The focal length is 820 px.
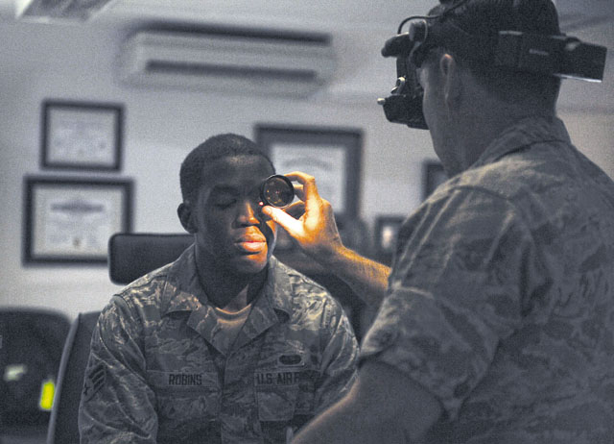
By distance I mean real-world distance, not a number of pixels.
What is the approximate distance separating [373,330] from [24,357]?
3.50 m

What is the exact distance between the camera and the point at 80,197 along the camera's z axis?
172 inches

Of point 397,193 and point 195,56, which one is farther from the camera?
point 397,193

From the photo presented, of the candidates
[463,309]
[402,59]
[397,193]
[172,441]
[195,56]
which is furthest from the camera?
[397,193]

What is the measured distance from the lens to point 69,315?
14.4ft

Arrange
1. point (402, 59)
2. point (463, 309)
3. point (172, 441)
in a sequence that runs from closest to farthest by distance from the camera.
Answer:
point (463, 309), point (402, 59), point (172, 441)

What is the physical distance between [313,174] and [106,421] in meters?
3.45

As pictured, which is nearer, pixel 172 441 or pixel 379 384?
pixel 379 384

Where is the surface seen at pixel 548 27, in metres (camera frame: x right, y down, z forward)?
(0.27, -0.22, 0.92)

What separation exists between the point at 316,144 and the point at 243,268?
10.5 ft

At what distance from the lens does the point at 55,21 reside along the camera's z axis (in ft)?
11.6

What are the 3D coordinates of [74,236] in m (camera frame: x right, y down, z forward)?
(-1.24, 0.08, 4.37)

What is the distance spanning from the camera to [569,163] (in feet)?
2.84

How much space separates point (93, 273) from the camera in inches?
175

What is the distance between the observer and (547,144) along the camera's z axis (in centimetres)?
88

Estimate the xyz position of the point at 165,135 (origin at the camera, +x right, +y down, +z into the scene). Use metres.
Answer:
(-0.77, -0.47, 4.50)

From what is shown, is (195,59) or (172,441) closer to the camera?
(172,441)

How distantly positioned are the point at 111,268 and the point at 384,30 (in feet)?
6.63

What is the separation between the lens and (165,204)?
454 centimetres

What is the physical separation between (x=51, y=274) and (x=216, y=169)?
2942mm

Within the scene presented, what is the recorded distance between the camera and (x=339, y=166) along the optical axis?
483cm

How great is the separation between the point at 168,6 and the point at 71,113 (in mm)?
1160

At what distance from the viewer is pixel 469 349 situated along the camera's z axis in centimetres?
77
